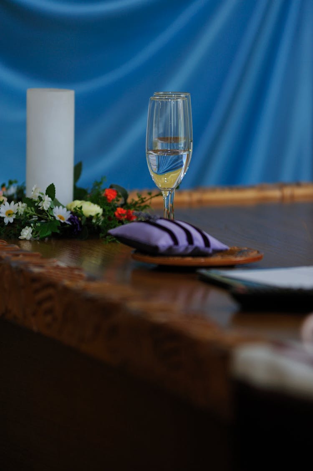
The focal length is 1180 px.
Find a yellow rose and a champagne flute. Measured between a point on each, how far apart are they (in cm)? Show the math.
Yellow rose: pixel (85, 207), depth ~ 184.1 cm
Champagne flute: pixel (168, 144), depth ~ 174.0 cm
Gap in the image plane ~ 15.8 cm
Depth gap = 184.1 - 174.0 = 10.1 cm
Straight-line distance = sqrt(gap in the image plane**2 + depth gap**2) = sqrt(15.8**2 + 10.1**2) = 18.8 cm
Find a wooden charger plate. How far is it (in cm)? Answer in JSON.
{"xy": [203, 260], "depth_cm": 150.3}
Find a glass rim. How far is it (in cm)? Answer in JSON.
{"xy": [168, 97], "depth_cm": 175.4}
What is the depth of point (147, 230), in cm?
152.4
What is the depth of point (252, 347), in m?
1.173
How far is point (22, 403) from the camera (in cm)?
171.4
